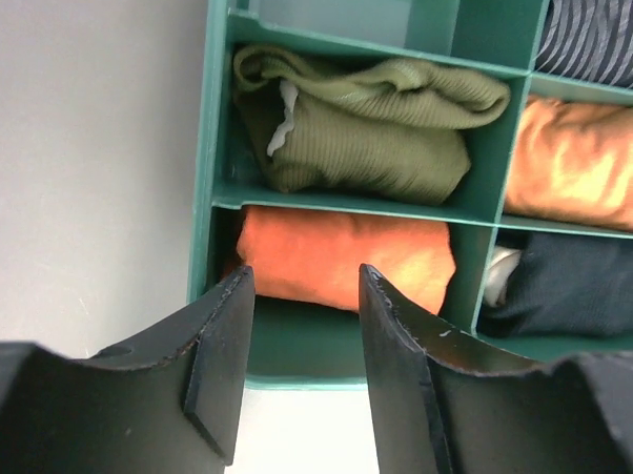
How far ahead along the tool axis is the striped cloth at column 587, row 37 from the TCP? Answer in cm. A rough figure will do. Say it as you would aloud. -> Eight centimetres
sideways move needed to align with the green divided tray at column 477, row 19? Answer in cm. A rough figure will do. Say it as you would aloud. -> Eight centimetres right
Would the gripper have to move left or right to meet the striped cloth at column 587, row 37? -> Right
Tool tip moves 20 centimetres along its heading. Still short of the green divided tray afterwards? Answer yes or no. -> No
